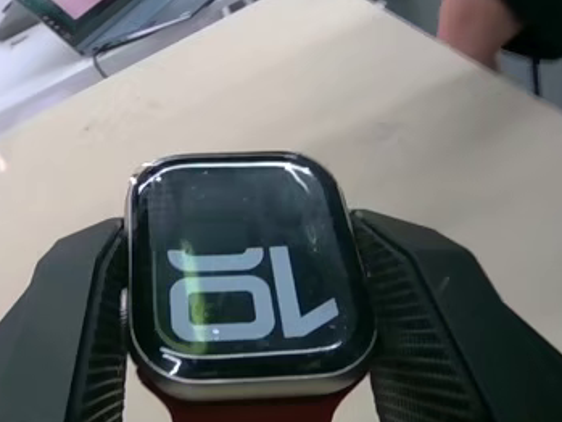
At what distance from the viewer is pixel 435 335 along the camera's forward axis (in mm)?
72

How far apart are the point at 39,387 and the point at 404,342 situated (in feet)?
0.142

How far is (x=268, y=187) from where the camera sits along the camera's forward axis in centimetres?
10.2

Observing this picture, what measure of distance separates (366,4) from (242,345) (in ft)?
1.648

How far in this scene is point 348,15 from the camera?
1.757 ft

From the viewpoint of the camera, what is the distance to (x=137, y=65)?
0.675 m

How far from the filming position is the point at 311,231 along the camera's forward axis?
0.095 metres

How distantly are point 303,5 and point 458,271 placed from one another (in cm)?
56.5

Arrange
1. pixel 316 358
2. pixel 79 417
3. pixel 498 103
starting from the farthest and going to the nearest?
pixel 498 103, pixel 316 358, pixel 79 417

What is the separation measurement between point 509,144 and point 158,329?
0.866 feet

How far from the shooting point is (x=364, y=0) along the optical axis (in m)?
0.548

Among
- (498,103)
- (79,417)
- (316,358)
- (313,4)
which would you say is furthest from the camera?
(313,4)

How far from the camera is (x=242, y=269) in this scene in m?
0.089

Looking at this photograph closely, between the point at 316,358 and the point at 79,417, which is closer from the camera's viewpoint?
the point at 79,417

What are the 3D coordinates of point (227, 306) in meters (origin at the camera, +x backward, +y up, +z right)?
(-0.085, -0.013, -0.007)

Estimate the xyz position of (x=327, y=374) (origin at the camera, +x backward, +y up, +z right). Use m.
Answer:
(-0.081, -0.020, 0.005)

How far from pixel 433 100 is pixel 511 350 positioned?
0.314 m

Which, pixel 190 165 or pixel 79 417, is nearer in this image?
pixel 79 417

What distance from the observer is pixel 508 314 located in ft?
0.242

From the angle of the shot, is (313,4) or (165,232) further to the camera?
(313,4)

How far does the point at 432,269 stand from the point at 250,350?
24 millimetres

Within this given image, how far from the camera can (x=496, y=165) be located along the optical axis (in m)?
0.303

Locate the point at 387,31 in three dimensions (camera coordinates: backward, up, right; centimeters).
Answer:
(-47.6, 13.3, 7.8)
